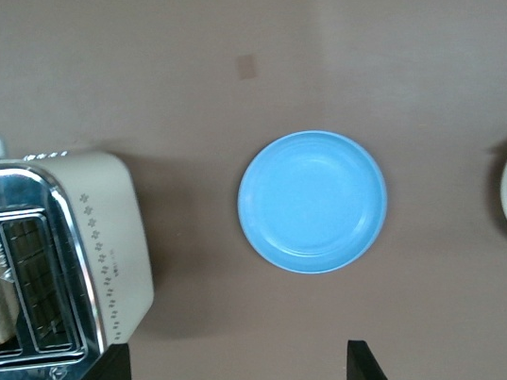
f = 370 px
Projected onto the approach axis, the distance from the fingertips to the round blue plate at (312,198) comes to 353 millimeters.
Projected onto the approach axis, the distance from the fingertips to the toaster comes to 180 millimeters.
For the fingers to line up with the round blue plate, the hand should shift 77 millimeters right.
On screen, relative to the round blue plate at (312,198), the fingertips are lower.
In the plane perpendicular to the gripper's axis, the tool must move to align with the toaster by 183 millimeters left and 41 millimeters up.
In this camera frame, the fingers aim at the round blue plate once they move up.
